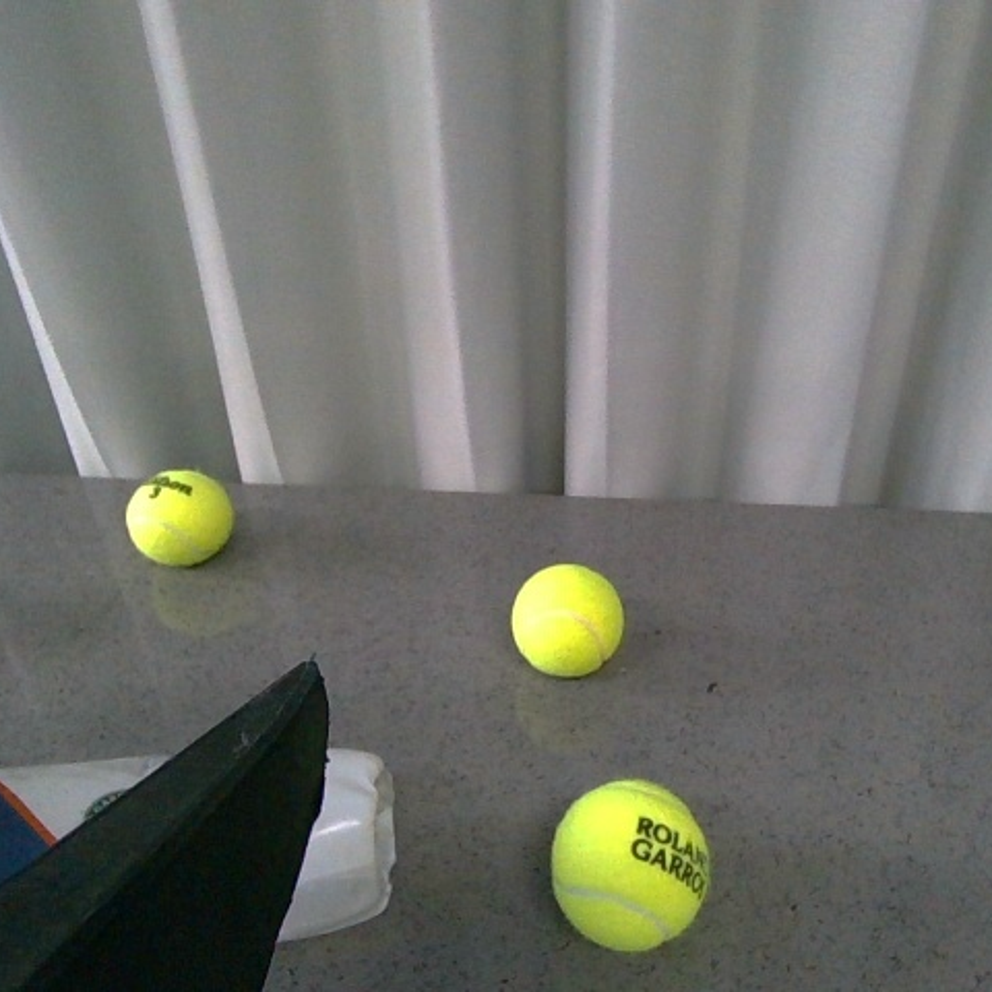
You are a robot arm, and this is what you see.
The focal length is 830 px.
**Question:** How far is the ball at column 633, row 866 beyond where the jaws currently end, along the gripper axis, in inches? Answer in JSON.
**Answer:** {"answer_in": 5.5}

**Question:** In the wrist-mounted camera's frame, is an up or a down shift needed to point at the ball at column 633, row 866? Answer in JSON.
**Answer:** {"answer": "down"}

